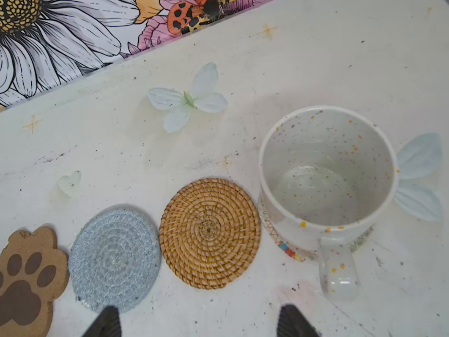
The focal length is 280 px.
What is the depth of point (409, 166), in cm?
27.7
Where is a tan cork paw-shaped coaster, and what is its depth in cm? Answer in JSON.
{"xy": [24, 278], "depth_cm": 32.1}
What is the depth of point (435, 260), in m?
0.241
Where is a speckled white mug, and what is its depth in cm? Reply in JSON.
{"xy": [329, 174], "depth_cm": 28.1}
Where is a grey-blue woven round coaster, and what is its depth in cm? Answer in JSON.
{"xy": [114, 261], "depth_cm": 30.3}
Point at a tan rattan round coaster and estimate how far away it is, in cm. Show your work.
Position in the image: (210, 220)
Edges: (172, 270), (247, 195)
Apparent size = sqrt((247 - 172)^2 + (270 - 195)^2) = 106 px
Physical size ≈ 10.5 cm
Distance from the camera = focal length * physical size / apparent size = 280 * 10.5 / 106 = 27.7 cm
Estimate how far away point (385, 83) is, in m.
0.320
